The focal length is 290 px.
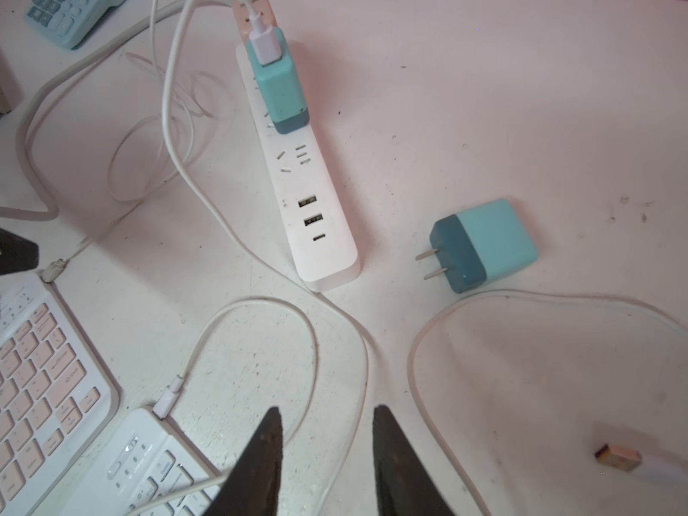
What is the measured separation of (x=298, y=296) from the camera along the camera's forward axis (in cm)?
20.4

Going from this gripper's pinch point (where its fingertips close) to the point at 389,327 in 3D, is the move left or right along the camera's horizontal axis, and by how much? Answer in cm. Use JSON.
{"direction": "right", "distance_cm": 3.3}

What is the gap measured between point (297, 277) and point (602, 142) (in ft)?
0.760

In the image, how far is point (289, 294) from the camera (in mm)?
205

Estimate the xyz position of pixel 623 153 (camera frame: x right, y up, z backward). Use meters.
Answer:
(0.189, 0.066, -0.206)

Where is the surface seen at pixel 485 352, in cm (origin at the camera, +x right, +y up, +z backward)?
(8.4, -5.3, -17.7)

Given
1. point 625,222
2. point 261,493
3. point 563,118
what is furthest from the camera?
point 563,118

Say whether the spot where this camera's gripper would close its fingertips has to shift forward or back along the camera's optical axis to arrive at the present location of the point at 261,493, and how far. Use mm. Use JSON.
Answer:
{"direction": "back", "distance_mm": 29}

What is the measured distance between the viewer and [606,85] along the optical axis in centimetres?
22.4

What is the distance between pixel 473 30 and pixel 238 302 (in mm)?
293

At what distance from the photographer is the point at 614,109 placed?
21.7 cm

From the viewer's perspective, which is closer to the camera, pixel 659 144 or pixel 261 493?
pixel 261 493

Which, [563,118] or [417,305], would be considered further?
[563,118]

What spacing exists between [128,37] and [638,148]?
19.66 inches

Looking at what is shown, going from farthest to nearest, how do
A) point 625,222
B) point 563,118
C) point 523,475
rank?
point 563,118, point 625,222, point 523,475

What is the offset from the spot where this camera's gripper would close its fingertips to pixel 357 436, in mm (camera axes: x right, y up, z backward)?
(12, -47, -76)

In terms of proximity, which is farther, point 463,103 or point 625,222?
point 463,103

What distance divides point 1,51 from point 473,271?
62.2 cm

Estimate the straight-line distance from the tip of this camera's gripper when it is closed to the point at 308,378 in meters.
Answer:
0.094

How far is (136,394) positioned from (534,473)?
249 millimetres

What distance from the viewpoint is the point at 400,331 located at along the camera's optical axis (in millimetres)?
187

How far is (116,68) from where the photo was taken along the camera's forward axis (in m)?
0.314

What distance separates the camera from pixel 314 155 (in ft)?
0.694

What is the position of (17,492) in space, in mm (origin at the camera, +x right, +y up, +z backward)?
(-218, -147, -182)

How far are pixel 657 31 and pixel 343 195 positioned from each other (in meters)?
0.267

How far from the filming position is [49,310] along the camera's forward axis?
0.726 feet

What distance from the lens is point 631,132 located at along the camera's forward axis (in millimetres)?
210
